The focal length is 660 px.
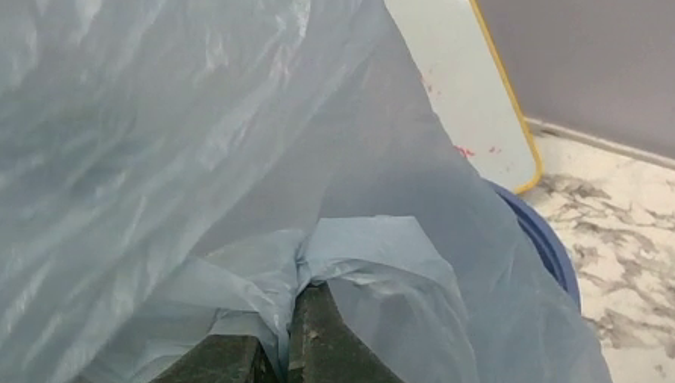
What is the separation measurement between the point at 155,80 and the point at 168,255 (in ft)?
0.13

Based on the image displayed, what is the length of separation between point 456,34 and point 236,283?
673mm

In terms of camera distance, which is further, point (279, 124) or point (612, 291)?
point (612, 291)

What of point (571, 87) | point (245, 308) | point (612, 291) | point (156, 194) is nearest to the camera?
point (245, 308)

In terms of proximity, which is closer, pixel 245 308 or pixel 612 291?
pixel 245 308

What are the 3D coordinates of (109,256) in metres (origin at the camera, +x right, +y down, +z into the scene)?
(-0.046, 0.013, 0.132)

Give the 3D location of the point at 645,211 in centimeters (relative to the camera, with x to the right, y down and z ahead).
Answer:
(33.7, 2.2, 72.6)

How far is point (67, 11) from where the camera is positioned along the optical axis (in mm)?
143

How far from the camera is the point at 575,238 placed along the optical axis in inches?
28.53

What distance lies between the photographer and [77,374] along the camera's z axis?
125 mm

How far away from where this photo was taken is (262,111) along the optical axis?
150 mm

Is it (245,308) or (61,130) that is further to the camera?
(61,130)

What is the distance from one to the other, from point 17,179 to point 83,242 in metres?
0.02

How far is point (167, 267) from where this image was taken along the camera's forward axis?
132 millimetres

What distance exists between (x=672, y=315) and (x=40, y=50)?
63.7 centimetres

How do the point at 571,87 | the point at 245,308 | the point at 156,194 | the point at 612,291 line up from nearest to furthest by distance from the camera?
1. the point at 245,308
2. the point at 156,194
3. the point at 612,291
4. the point at 571,87

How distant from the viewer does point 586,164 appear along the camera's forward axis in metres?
0.80

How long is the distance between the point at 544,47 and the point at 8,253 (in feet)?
2.52

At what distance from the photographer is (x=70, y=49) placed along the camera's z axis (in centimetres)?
14.1

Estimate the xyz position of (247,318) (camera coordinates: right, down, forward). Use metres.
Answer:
(-0.015, 0.021, 0.109)

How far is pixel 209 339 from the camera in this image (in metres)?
0.10

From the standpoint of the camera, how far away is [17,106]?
13.7cm
